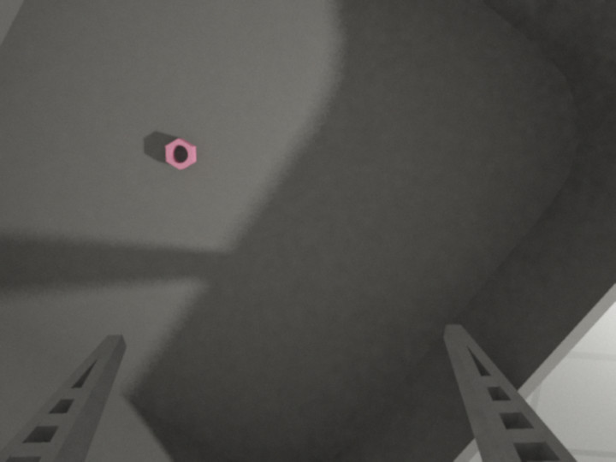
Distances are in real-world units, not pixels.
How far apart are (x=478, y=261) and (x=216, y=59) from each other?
0.413 ft

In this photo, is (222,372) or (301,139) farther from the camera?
(222,372)

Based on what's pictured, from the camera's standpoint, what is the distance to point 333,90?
15.7 cm

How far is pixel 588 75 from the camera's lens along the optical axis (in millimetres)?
144

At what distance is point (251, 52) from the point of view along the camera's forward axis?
155 mm

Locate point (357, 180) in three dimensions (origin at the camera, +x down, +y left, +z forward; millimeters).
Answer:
(-19, -19, 164)

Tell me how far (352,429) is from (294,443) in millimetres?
26

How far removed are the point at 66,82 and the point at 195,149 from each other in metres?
0.05

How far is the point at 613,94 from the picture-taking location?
137 mm

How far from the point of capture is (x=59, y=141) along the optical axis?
0.16 metres

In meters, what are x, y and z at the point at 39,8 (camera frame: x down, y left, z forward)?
(-0.079, 0.095, 0.152)

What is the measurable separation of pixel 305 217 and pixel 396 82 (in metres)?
0.06

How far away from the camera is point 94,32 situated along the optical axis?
15.4cm

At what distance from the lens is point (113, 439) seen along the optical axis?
0.535 feet

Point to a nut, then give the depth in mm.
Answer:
(171,153), 159 mm

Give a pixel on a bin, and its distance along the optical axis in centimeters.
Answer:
[299, 215], 16.7 centimeters

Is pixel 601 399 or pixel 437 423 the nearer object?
pixel 437 423

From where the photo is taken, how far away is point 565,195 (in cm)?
16.0

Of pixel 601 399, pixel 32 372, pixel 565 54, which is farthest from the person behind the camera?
pixel 601 399
